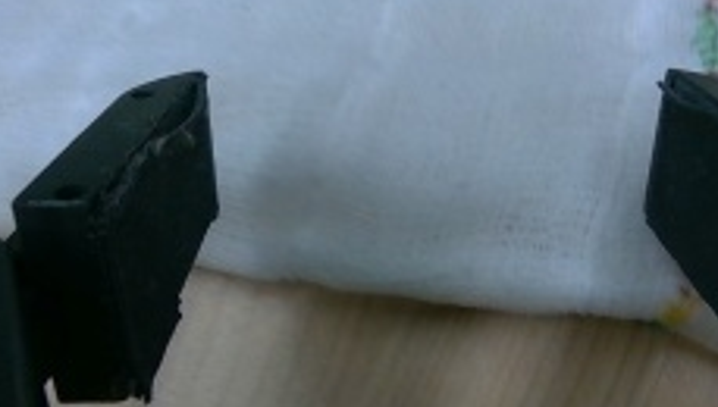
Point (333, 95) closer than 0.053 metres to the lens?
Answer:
nope
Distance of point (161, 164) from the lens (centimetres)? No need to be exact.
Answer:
Around 8 centimetres.
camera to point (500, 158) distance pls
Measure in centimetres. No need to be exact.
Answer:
Close to 12 centimetres.
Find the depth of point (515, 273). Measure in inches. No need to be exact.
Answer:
5 inches from the camera.
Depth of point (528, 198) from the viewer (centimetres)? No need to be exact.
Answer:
Somewhere near 12 centimetres.
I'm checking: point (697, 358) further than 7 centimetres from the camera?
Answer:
yep
